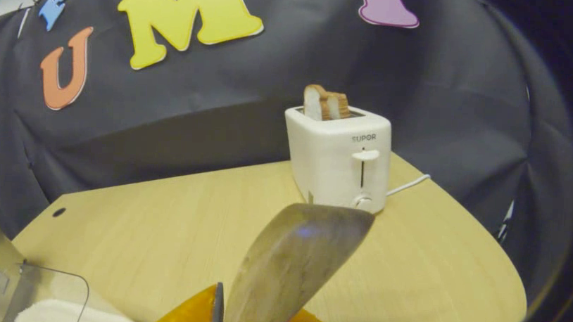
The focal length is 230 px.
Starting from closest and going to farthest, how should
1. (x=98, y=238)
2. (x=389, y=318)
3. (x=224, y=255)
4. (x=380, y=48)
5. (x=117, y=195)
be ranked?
(x=389, y=318) → (x=224, y=255) → (x=98, y=238) → (x=380, y=48) → (x=117, y=195)

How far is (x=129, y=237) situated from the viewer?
31.9 cm

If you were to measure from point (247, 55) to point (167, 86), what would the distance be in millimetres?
211

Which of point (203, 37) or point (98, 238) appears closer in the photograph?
point (98, 238)

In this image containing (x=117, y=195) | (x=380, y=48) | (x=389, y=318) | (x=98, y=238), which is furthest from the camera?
(x=117, y=195)

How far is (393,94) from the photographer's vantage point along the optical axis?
48.1 centimetres

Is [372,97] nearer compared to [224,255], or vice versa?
[224,255]

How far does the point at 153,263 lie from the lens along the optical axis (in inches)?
10.16

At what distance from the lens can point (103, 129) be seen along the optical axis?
0.530m

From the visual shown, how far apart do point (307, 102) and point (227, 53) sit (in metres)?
0.227

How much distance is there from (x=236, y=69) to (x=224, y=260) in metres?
0.431

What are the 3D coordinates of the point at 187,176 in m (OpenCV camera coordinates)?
(-0.259, 0.039, 0.572)

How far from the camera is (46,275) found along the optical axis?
0.189m

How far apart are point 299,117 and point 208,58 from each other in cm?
27.3

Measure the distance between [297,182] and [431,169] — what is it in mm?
385

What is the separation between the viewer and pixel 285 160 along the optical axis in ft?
1.885

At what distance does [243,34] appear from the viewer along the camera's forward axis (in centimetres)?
43.5

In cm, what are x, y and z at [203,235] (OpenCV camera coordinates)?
(-12.7, 12.9, 32.4)

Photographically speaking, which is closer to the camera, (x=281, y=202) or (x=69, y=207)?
(x=281, y=202)

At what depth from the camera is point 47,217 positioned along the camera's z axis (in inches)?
16.36

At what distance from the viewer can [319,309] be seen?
18.8cm

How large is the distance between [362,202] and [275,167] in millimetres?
278

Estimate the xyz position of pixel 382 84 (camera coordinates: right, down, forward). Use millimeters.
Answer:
(224, -204, 471)
